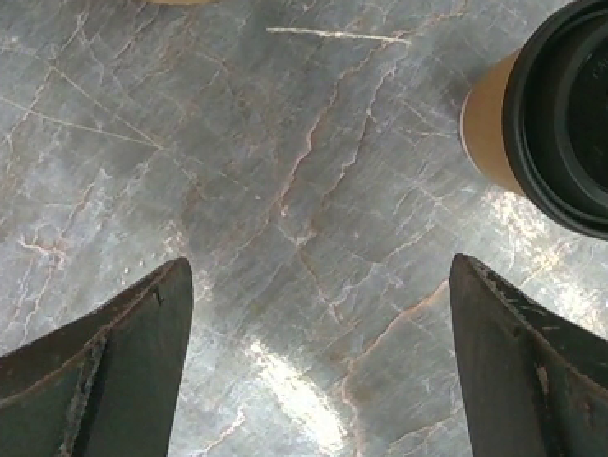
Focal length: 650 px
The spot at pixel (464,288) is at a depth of 14 cm.
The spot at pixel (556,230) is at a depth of 32 cm.
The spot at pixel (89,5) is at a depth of 29 cm.
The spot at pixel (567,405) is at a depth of 8 cm.
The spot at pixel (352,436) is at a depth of 33 cm.
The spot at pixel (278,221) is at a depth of 31 cm.
